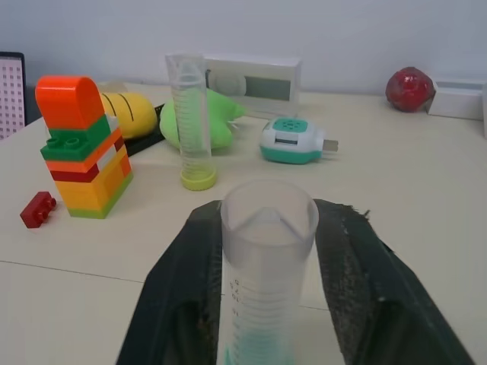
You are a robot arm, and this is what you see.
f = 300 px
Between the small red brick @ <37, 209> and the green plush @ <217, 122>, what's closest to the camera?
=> The small red brick
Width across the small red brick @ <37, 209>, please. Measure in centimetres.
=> 2 cm
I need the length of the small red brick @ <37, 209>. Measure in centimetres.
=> 3 cm
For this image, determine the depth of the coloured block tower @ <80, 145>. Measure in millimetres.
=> 236 mm
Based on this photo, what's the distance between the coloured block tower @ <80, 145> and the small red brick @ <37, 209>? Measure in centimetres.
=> 8 cm
